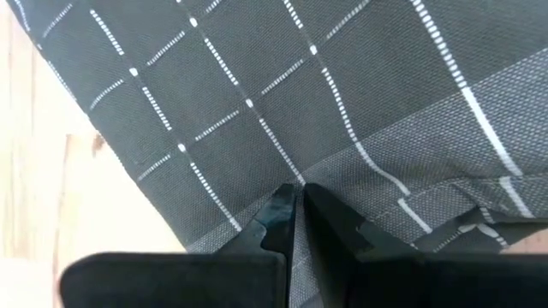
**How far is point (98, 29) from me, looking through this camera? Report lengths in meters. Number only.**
0.122

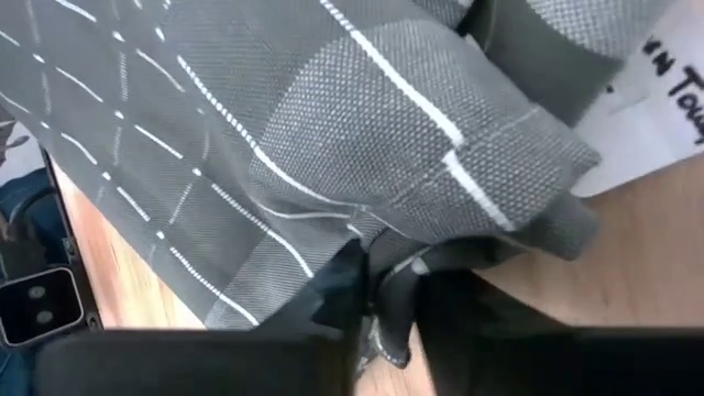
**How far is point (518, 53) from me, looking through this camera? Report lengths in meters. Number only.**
0.074

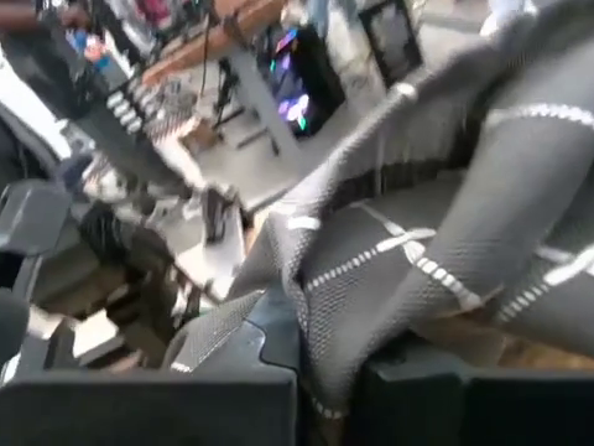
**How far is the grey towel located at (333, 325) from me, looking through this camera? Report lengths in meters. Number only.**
0.075

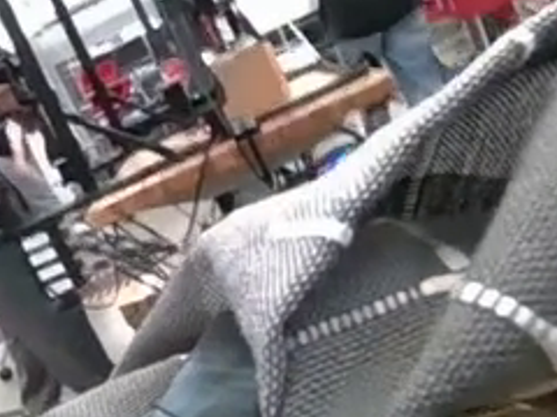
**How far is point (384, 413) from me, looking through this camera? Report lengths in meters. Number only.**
0.072

